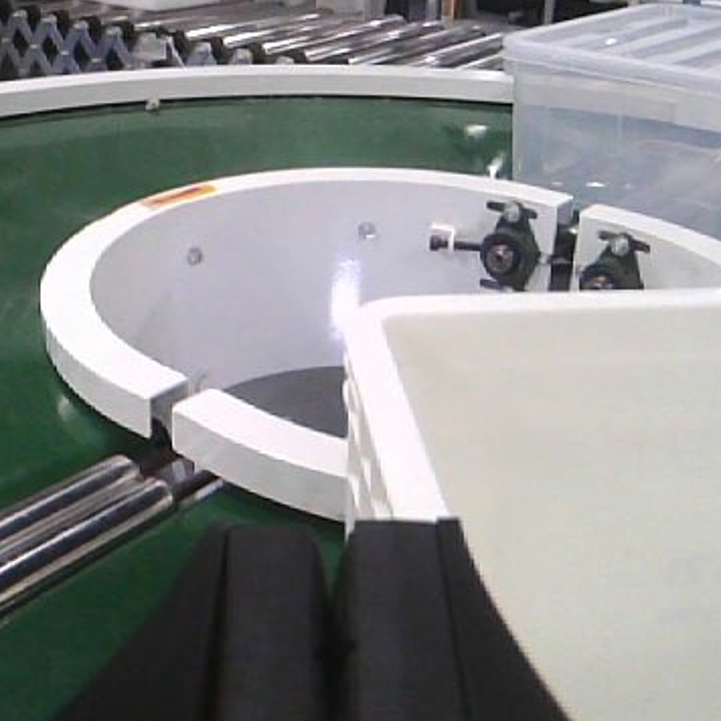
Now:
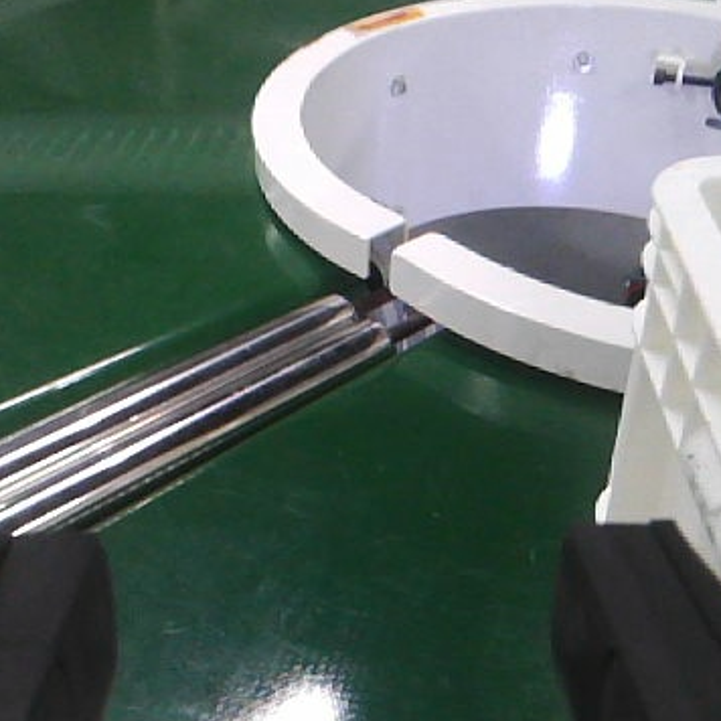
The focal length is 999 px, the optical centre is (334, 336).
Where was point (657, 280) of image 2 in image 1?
[350, 407]
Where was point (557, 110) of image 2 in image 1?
[347, 276]
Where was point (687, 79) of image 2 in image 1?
[458, 245]
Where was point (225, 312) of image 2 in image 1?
[4, 480]
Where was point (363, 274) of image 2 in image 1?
[147, 433]
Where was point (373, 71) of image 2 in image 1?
[167, 243]
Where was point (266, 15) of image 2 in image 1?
[68, 193]
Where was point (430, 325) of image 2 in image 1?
[214, 480]
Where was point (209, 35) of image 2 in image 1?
[9, 212]
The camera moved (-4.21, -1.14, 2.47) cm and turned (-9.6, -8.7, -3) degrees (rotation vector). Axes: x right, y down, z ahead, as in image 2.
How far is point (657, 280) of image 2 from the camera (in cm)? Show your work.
In image 1: (350, 407)
Lens distortion: small
With the camera's turn undone = (350, 407) rotated by (9.6, 8.7, 3) degrees = (504, 244)
Shift in x = 504 − 657 = -153 px
Pixels from centre = 504 − 334 = 170 px
Depth = (focal length × move right − pixels from centre × move ahead) ÷ shift = (999 × (-4.21) − 170 × 2.47) ÷ (-153) = (-4205.79 − 419.9) ÷ (-153) = -4625.69 ÷ (-153) = 30.2 cm
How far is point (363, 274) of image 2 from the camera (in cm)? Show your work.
In image 1: (147, 433)
Lens distortion: small
With the camera's turn undone = (147, 433) rotated by (9.6, 8.7, 3) degrees = (301, 259)
Shift in x = 301 − 363 = -62 px
Pixels from centre = 301 − 334 = -33 px
Depth = (focal length × move right − pixels from centre × move ahead) ÷ shift = (999 × (-4.21) − (-33) × 2.47) ÷ (-62) = (-4205.79 − (-81.51)) ÷ (-62) = -4124.28 ÷ (-62) = 66.5 cm
